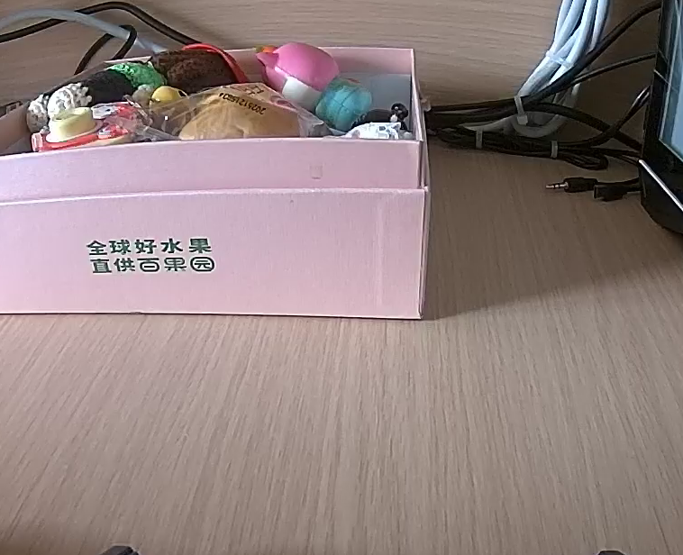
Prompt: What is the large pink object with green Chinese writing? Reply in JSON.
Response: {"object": "box"}

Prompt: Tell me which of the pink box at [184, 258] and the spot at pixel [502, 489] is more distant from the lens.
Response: pink box at [184, 258]

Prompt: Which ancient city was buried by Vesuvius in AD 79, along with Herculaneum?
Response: Pompeii

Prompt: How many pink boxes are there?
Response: Just one

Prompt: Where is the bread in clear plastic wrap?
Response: The wrapped bread is in the pink box.

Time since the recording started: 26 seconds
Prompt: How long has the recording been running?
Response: The recording has been running for 26 seconds.

